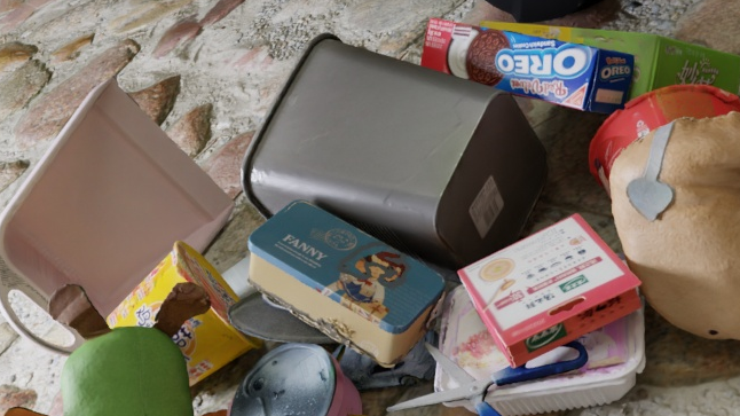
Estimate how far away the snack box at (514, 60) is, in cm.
96.5
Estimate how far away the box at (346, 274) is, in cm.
93.8
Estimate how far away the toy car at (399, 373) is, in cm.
98.1
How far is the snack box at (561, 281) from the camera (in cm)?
83.7
